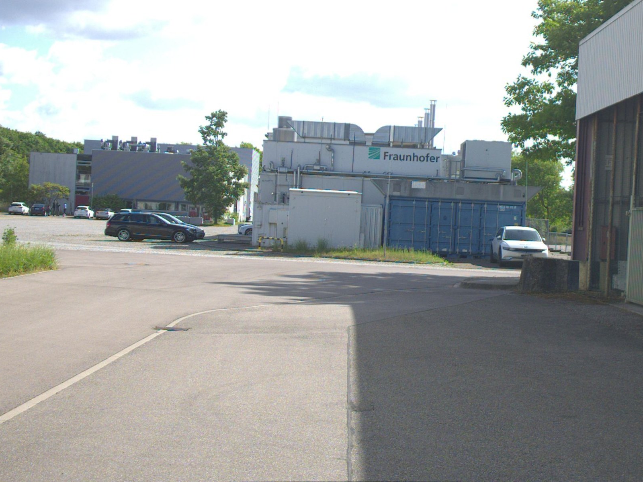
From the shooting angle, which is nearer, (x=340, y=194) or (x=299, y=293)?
(x=299, y=293)

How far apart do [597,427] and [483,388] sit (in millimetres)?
2404

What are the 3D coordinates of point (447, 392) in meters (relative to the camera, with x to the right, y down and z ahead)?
(1.13, 1.35, 12.36)

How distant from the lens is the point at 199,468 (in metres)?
8.36

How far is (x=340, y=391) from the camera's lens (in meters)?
12.4

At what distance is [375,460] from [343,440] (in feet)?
2.30

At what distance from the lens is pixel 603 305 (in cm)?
2575

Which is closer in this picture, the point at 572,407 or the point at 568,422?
the point at 568,422

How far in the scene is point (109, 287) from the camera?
2635cm

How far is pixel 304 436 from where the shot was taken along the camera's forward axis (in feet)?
31.5

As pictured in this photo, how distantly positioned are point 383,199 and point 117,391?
53780 mm

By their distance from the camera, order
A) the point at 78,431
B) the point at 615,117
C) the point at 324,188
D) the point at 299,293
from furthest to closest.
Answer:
1. the point at 324,188
2. the point at 615,117
3. the point at 299,293
4. the point at 78,431

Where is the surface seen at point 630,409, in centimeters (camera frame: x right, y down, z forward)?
(260, 141, 1156)

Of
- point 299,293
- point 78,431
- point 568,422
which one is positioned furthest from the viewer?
point 299,293

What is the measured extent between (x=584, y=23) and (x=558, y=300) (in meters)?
17.2

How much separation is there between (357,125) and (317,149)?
7.46ft

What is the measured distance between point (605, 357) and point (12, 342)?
6847 millimetres

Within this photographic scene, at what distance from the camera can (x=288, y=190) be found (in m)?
65.7

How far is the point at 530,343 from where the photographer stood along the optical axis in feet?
58.0

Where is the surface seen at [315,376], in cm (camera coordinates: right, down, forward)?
(-6, 132, 1350)

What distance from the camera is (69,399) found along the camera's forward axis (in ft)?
37.8

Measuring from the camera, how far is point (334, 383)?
1285 cm
